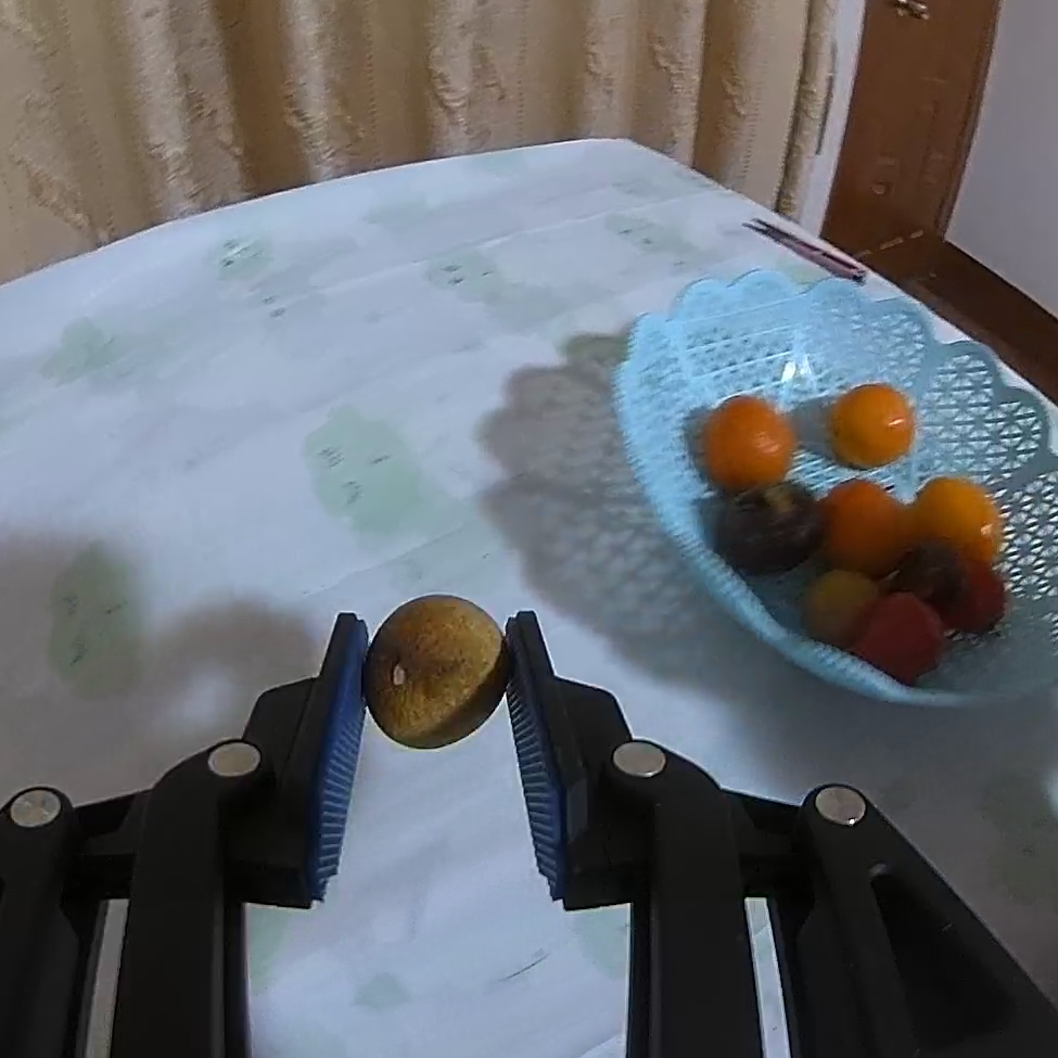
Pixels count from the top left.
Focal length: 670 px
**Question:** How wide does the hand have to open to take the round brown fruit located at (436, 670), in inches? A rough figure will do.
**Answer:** 1 in

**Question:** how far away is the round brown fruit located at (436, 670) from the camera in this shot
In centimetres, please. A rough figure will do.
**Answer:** 11 cm

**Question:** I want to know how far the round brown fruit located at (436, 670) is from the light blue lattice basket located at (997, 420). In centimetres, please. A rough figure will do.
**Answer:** 29 cm

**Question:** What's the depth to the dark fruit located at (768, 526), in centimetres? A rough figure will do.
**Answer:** 20 cm

